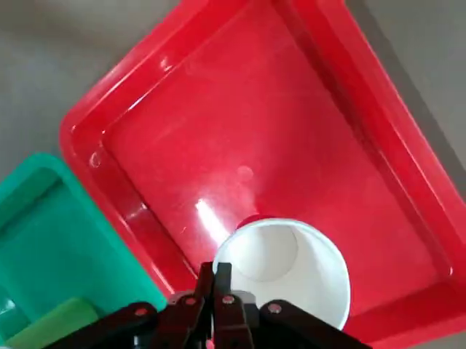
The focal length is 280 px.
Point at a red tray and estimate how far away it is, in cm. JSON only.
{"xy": [253, 107], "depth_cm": 24.2}
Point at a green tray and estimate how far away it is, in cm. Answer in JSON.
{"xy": [62, 252], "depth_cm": 33.7}
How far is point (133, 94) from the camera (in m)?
0.254
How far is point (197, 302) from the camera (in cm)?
10.8
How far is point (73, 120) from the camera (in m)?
0.250
